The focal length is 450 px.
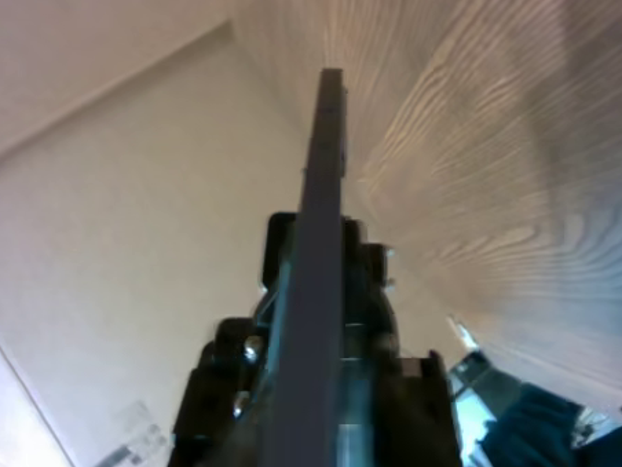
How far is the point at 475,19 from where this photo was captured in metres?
0.273

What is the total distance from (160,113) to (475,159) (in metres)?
0.625

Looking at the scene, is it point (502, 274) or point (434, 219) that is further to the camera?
point (434, 219)

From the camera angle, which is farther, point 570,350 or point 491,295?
point 491,295

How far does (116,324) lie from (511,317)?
648 millimetres

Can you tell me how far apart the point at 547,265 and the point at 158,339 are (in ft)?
2.157

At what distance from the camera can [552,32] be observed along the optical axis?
229 mm

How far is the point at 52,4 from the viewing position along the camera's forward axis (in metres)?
0.565

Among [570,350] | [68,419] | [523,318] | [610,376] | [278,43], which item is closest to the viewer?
[610,376]

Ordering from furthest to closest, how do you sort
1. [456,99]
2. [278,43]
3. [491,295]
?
[278,43] → [491,295] → [456,99]

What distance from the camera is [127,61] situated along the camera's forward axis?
76.1 cm

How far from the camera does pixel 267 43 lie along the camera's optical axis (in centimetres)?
68.3

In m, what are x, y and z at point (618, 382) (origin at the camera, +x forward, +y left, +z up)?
(0.402, -0.292, -0.141)

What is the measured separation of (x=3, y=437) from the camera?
78.8cm

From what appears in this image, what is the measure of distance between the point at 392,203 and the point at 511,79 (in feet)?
1.212

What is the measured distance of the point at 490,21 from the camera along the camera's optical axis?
0.262m

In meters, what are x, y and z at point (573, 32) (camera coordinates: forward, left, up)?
(0.218, -0.135, 0.103)

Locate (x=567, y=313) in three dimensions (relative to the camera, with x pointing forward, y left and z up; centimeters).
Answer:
(40.4, -24.2, -7.5)

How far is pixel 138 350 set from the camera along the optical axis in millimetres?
804

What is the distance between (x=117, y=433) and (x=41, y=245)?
35.0 centimetres

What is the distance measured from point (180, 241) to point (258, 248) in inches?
5.38

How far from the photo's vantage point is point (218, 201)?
821 millimetres
